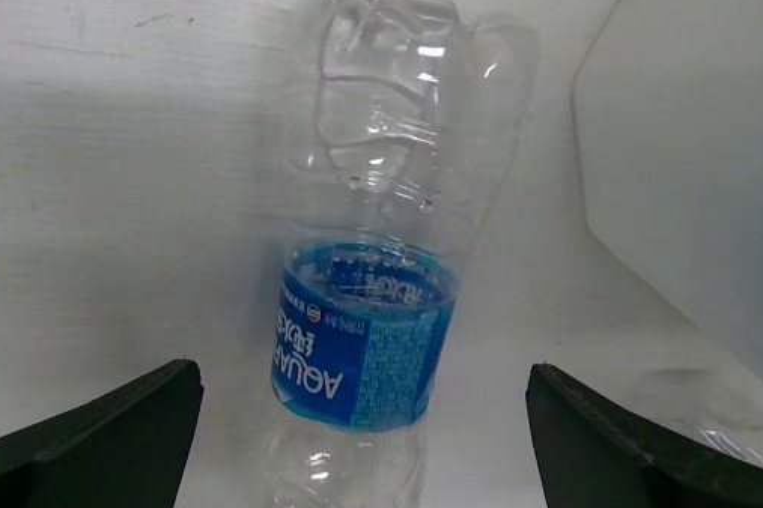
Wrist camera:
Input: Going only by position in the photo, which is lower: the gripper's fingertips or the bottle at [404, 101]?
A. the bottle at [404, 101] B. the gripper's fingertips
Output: B
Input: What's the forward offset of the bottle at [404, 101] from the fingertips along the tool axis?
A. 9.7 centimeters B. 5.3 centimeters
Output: A
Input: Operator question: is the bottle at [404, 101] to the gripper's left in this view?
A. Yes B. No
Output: B
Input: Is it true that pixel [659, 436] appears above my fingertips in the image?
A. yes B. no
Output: B
